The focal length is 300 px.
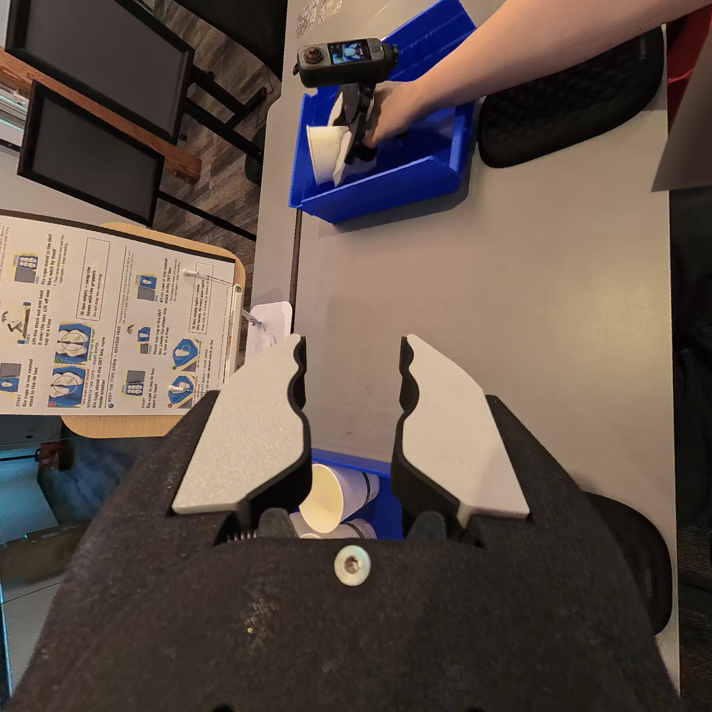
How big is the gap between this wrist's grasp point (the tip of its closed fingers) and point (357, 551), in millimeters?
102

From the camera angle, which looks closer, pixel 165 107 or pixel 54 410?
pixel 54 410

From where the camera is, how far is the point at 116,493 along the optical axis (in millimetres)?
63

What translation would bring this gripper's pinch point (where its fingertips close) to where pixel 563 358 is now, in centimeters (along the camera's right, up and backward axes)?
(24.5, -1.1, -20.8)

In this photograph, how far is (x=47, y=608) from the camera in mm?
3302

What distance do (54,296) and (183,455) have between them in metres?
0.555

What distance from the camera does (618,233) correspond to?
0.332m

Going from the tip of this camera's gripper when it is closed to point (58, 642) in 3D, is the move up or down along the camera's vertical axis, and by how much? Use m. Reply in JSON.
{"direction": "down", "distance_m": 0.050}

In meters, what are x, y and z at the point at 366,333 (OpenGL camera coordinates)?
(0.018, 0.039, -0.532)

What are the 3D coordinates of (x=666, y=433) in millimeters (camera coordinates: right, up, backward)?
(306, -77, -295)

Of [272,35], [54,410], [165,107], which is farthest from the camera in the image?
[272,35]

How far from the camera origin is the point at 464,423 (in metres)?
0.083

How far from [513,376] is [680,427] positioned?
0.693 ft

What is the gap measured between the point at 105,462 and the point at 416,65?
5.196 m

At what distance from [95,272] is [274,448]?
22.13 inches

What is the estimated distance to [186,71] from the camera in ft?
2.626

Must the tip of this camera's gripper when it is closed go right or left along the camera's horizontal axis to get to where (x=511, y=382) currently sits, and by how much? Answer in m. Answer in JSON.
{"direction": "right", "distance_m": 0.199}

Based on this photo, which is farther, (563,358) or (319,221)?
(319,221)

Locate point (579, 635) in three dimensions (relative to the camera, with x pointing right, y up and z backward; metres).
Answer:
(0.032, -0.040, -0.043)

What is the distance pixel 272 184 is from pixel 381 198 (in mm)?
418

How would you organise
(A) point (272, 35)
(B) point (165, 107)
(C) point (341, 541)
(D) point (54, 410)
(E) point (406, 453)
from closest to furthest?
(C) point (341, 541) < (E) point (406, 453) < (D) point (54, 410) < (B) point (165, 107) < (A) point (272, 35)

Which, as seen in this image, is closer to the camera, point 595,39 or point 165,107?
point 595,39

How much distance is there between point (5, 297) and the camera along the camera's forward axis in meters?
0.421

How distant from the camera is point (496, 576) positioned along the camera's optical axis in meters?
0.048

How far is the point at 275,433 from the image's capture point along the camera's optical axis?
0.078 meters

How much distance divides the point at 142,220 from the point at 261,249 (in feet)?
1.805

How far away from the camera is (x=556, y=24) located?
11.37 inches
